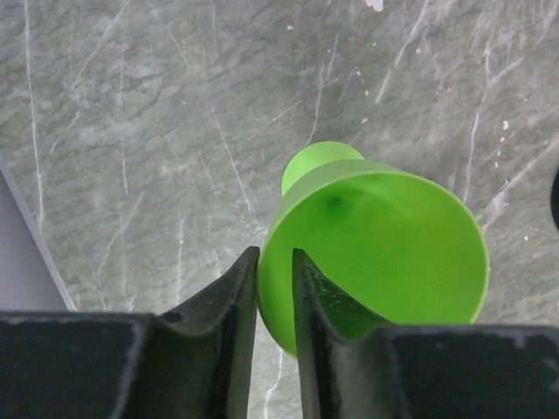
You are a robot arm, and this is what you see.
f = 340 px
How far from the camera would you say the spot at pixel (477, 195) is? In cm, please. 27.7 cm.
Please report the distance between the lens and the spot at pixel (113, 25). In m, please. 0.255 m.
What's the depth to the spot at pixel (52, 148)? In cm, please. 28.2 cm.
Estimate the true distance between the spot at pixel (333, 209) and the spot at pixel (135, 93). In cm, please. 17.9 cm.
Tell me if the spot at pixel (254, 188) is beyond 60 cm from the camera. No.
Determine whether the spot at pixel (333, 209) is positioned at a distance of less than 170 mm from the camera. No.
